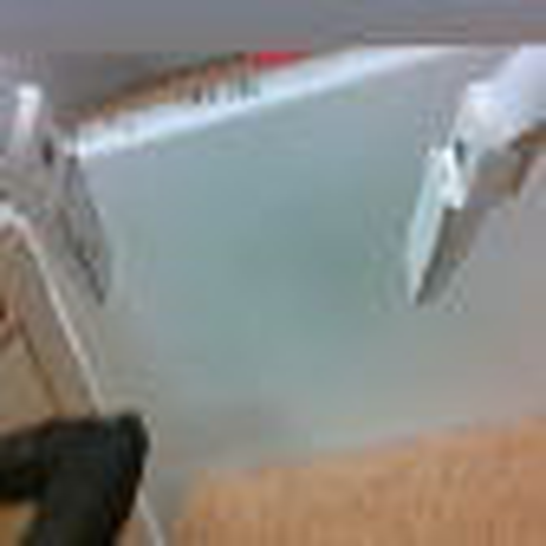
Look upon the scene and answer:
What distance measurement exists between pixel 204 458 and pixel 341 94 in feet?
0.72

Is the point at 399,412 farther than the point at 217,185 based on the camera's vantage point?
Yes

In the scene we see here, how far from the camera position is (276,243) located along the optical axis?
13.47 inches

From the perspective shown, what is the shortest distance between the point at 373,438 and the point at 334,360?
5.8 cm

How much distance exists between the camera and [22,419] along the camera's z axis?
345 mm

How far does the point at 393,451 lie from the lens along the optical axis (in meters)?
0.39

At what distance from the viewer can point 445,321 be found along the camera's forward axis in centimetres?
36.3

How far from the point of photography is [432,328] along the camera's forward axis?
36.4 cm

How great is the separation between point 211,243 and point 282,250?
36 millimetres

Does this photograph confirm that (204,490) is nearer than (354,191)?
No

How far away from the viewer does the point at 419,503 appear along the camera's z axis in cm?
35.8

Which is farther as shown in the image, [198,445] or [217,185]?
[198,445]

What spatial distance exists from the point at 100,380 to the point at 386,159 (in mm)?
193

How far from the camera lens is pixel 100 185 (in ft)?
1.08

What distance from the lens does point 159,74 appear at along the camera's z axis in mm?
693

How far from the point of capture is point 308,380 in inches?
14.81

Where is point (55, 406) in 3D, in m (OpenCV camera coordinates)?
(-0.121, 0.072, 0.372)

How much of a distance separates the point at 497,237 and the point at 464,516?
5.56 inches

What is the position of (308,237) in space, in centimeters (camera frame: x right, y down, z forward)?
(1.5, -1.8, 34.1)

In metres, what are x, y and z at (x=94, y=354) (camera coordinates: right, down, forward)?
(-0.100, 0.043, 0.369)

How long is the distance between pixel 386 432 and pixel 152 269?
0.533ft
